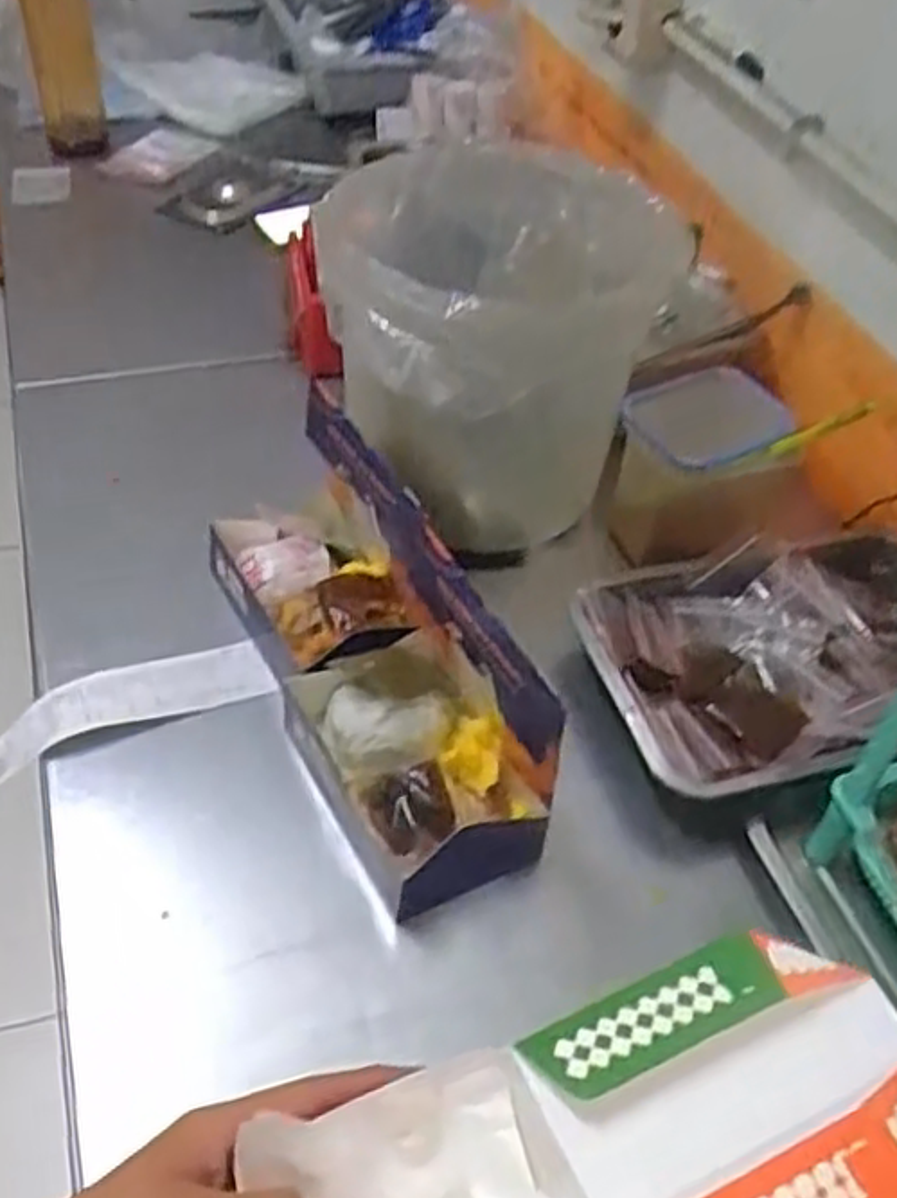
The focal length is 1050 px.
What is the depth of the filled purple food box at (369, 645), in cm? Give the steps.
Opposite edges: (307, 419), (547, 831)
True size ≈ 33.0 cm
Apparent size = sqrt((547 - 307)^2 + (831 - 419)^2) = 477 px
Depth = focal length * true size / apparent size = 1050 * 33.0 / 477 = 72.6 cm
